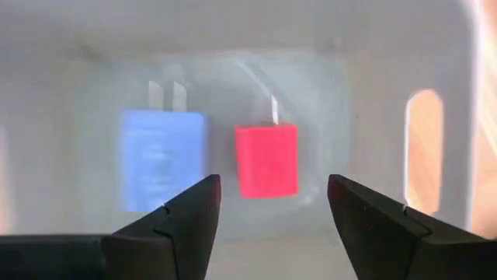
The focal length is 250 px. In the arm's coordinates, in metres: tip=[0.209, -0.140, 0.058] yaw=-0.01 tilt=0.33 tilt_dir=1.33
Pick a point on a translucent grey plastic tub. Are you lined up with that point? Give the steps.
Translucent grey plastic tub: pixel (256, 70)
Spot straight below the gripper: (257, 166)
Gap right in the picture ≈ -0.001 m
Gap up in the picture ≈ 0.065 m
Picture right, in the arm's axes = (cos(yaw), sin(yaw)) = (cos(-0.01), sin(-0.01)) = (1.000, -0.010)
Picture up, in the arm's axes = (-sin(yaw), cos(yaw)) = (0.010, 1.000)
Move = gap right × picture right + gap up × picture up = -0.001 × (1.000, -0.010) + 0.065 × (0.010, 1.000) = (0.000, 0.065) m
New position = tip + move = (0.209, -0.140) + (0.000, 0.065) = (0.209, -0.075) m
Distance to move = √(0.000² + 0.065²) = 0.065 m
Lined up (within 0.02 m)? 0.065 ≥ 0.02, so no
